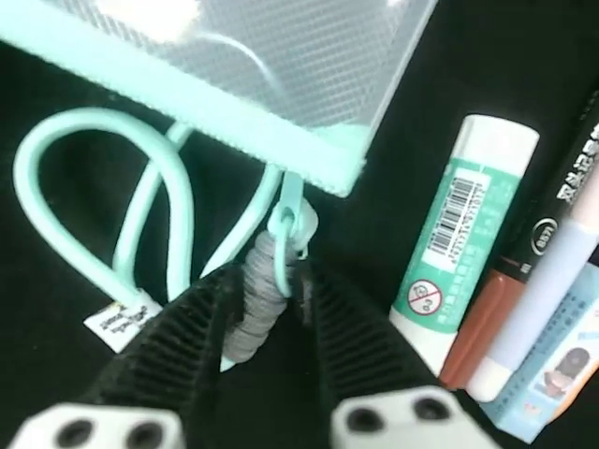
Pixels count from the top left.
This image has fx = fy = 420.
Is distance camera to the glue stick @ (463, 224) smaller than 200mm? yes
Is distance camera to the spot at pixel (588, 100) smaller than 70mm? no
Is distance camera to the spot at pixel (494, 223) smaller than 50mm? no
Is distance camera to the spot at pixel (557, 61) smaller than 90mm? no
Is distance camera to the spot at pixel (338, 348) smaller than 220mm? yes
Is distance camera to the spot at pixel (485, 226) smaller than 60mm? no
